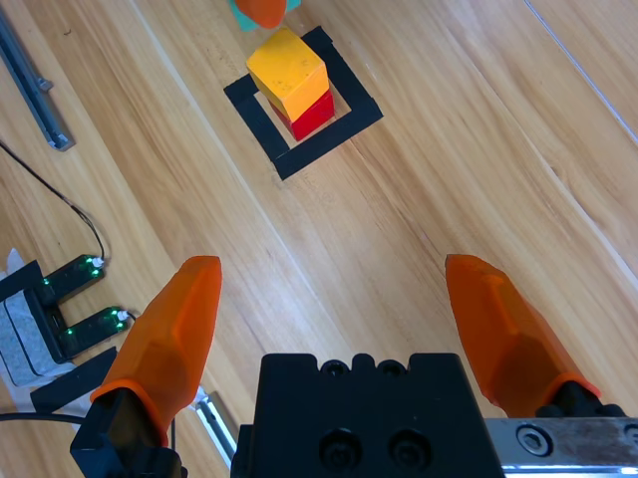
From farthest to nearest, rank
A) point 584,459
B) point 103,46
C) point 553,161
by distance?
point 103,46 → point 553,161 → point 584,459

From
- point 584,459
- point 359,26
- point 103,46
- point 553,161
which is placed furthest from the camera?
point 103,46

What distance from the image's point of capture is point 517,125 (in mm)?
320

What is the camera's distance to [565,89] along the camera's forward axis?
318mm

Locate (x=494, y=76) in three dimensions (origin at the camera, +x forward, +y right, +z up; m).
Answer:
(0.325, 0.148, 0.144)

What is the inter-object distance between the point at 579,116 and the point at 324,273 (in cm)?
24.5

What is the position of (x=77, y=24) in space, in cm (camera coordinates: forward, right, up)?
(36.8, -23.0, 21.3)

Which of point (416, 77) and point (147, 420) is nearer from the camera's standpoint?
point (147, 420)

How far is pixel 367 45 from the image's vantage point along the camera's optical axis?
1.112ft

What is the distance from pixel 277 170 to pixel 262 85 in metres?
0.08

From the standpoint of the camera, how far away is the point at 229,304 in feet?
1.09

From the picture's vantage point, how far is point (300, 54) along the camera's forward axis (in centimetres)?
26.0

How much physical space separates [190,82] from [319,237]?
18.5 centimetres

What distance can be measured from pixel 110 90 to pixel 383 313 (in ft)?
1.05

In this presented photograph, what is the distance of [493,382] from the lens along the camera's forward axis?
109mm

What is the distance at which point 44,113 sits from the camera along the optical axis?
348 millimetres

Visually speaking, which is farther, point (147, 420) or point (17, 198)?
point (17, 198)

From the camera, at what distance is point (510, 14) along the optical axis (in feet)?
1.08

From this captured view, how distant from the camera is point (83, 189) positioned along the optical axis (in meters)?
0.35

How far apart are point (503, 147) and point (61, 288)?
392 mm

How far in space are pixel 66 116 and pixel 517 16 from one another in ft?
1.35

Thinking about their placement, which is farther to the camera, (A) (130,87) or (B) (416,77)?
(A) (130,87)

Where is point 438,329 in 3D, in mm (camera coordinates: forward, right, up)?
(313, 96, -66)
